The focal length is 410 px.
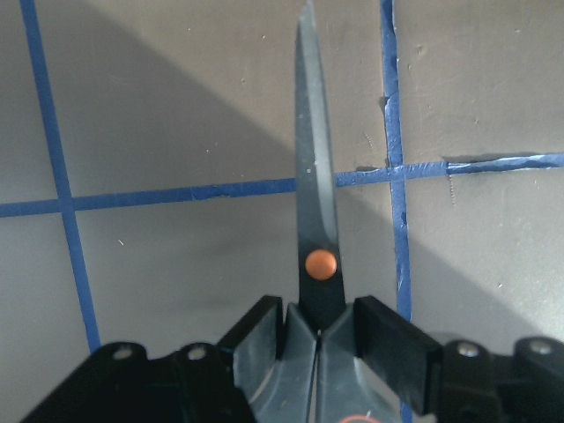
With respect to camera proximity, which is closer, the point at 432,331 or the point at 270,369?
the point at 270,369

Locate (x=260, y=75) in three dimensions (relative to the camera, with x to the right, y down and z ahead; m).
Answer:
(-0.019, -0.092, 0.280)

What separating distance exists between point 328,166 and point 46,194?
0.787 ft

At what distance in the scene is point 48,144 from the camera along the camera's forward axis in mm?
290

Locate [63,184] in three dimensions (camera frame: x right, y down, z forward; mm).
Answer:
(-161, -19, 295)

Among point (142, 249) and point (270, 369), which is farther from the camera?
point (142, 249)

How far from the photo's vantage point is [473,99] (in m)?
0.282

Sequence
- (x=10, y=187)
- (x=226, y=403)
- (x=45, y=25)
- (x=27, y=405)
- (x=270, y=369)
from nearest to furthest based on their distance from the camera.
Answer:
1. (x=226, y=403)
2. (x=270, y=369)
3. (x=45, y=25)
4. (x=10, y=187)
5. (x=27, y=405)

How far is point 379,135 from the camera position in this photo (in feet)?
0.940

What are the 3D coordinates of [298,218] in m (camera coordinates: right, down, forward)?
(0.003, 0.003, 0.147)

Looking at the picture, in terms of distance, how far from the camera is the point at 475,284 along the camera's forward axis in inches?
12.08

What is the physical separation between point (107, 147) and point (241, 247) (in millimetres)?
117

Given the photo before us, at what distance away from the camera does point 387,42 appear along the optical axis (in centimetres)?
27.5

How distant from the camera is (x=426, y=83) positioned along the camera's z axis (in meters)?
0.280

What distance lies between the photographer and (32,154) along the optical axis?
0.954 ft

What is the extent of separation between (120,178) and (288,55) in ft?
0.478

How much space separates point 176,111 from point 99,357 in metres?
0.215

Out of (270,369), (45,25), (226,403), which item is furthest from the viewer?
(45,25)

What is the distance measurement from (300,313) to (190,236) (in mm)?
178

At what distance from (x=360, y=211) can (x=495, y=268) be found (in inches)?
4.32

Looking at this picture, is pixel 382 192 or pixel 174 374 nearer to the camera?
pixel 174 374

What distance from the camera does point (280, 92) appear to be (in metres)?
0.282

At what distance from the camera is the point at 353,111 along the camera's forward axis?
28.4cm
